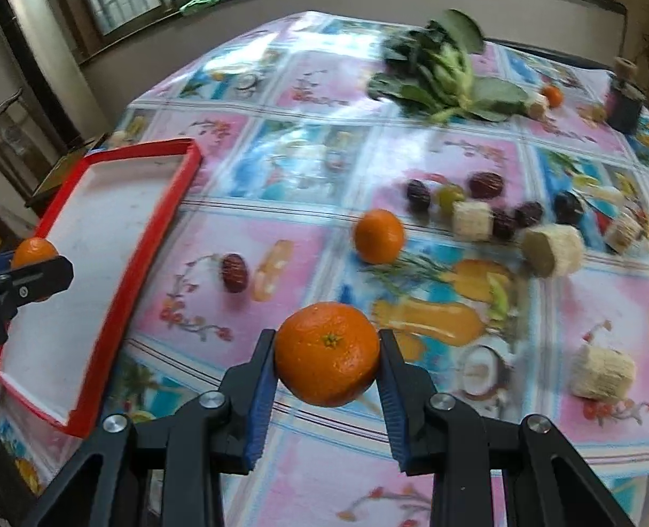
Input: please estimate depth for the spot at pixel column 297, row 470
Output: 5.7 in.
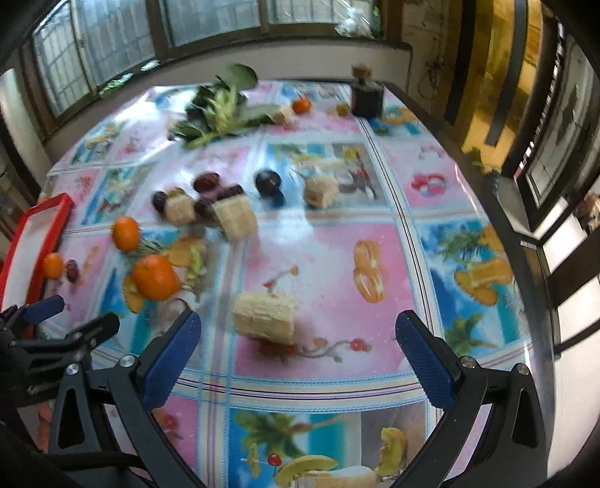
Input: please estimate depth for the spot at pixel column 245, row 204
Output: 6.5 in.
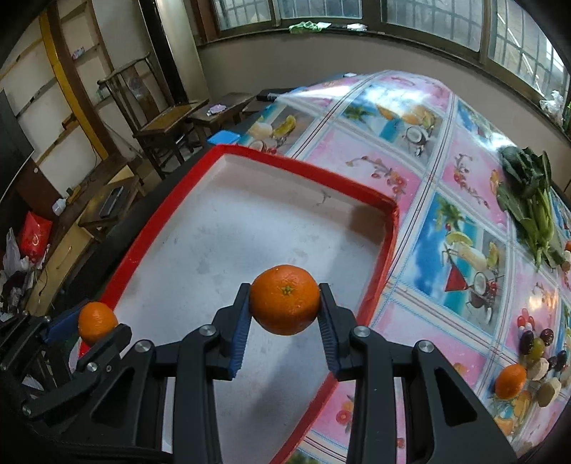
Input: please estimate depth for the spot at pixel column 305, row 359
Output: 5.3 in.
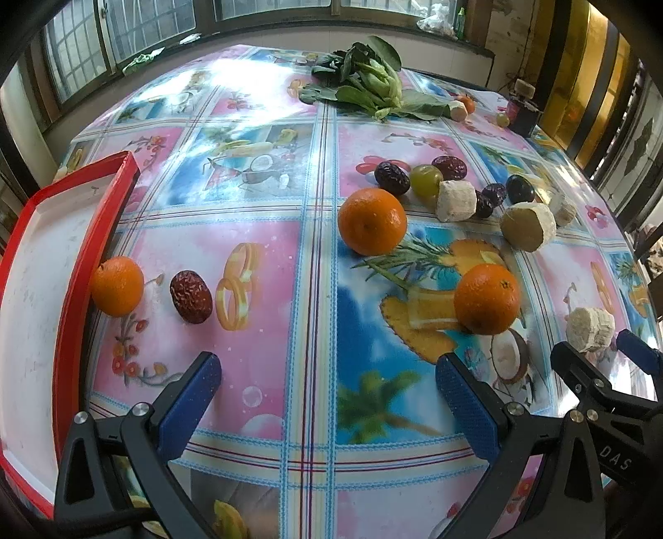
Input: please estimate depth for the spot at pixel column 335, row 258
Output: 5.3 in.
